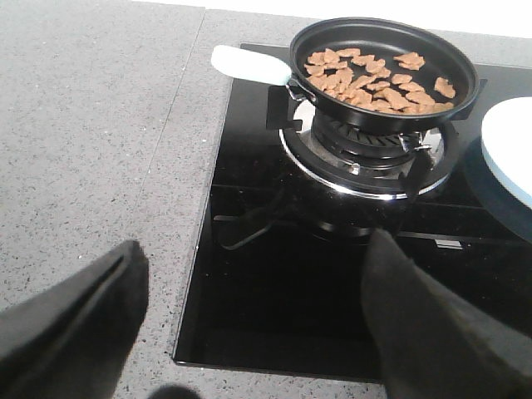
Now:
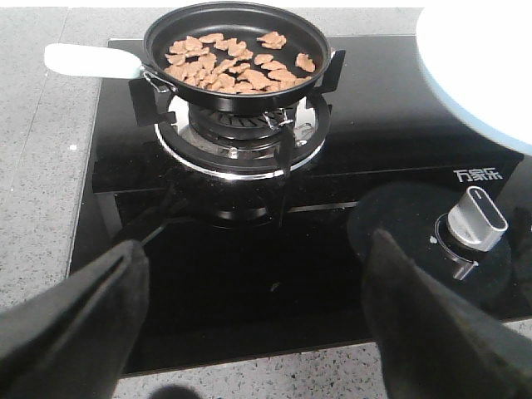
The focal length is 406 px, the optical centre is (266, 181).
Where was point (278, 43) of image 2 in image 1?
[416, 64]
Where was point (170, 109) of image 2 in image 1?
[296, 116]
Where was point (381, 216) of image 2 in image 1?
[510, 261]
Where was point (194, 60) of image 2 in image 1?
[332, 72]
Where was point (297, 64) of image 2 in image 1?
[435, 88]
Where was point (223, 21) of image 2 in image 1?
[362, 36]
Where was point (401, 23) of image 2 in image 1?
out of view
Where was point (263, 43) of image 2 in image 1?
[401, 63]
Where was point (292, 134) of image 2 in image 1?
[428, 160]
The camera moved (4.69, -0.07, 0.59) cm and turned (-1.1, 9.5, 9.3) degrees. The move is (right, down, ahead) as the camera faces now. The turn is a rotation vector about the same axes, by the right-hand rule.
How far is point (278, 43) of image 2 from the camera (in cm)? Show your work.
Match in image 1: (416, 64)
Lens distortion: small
With the camera's turn undone = (416, 64) rotated by (1.1, -9.5, -9.3) degrees = (324, 44)
Parallax in x = 324 - 278 = 46 px
Pixels from centre = 324 - 266 = 58 px
Depth = (focal length × move right - pixels from centre × move ahead) / parallax = (406 × 4.69 - 58 × 0.59) / 46 = (1904.14 - 34.22) / 46 = 1869.92 / 46 = 40.7 cm
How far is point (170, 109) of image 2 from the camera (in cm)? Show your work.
Match in image 1: (296, 116)
Lens distortion: small
With the camera's turn undone = (296, 116) rotated by (1.1, -9.5, -9.3) degrees = (217, 109)
Parallax in x = 217 - 170 = 47 px
Pixels from centre = 217 - 266 = -49 px
Depth = (focal length × move right - pixels from centre × move ahead) / parallax = (406 × 4.69 - (-49) × 0.59) / 47 = (1904.14 - (-28.91)) / 47 = 1933.05 / 47 = 41.1 cm
